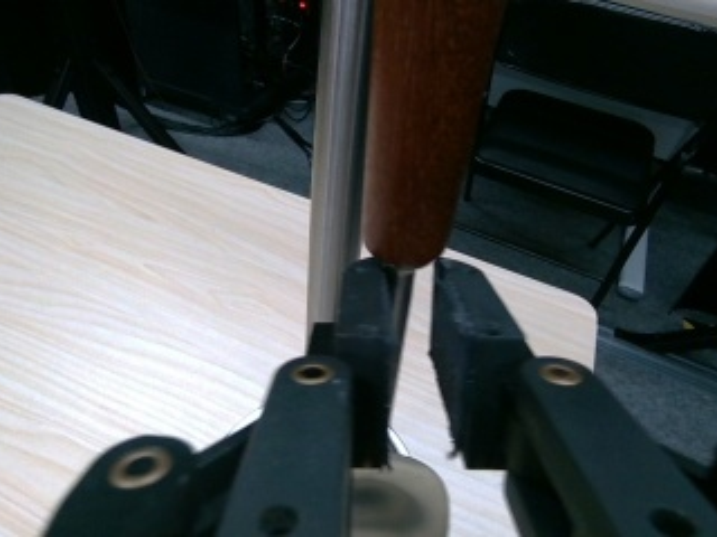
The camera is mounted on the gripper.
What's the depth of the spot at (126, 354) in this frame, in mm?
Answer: roughly 396mm
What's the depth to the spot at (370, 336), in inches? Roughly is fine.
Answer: roughly 3in
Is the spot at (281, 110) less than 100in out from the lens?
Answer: yes
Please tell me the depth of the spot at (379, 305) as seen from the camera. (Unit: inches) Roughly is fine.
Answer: roughly 3in
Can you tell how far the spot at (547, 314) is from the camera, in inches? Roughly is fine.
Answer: roughly 19in
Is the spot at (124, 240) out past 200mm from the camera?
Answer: yes
